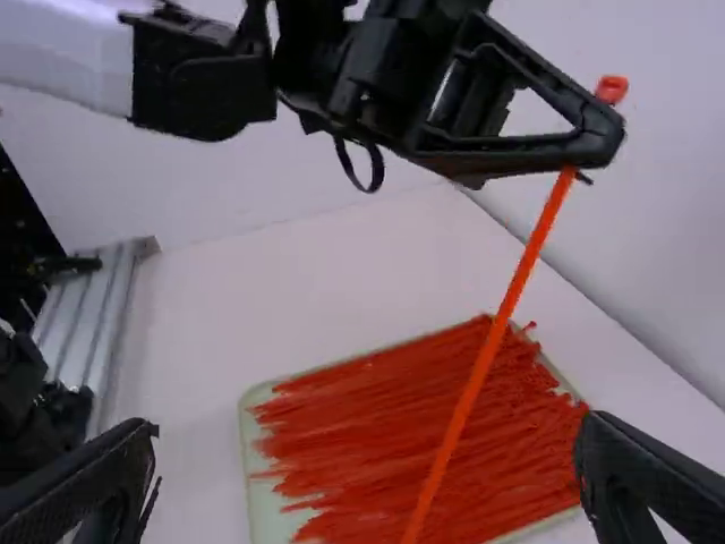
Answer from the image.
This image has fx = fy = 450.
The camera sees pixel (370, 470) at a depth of 0.450 metres.
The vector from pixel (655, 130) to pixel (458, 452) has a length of 0.417 metres.
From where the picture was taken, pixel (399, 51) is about 0.183 metres away.
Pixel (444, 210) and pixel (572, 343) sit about 0.399 metres from each other.
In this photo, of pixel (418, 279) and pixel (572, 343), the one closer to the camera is pixel (572, 343).
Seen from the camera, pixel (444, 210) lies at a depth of 0.886 metres.
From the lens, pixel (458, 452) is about 0.453 metres away.
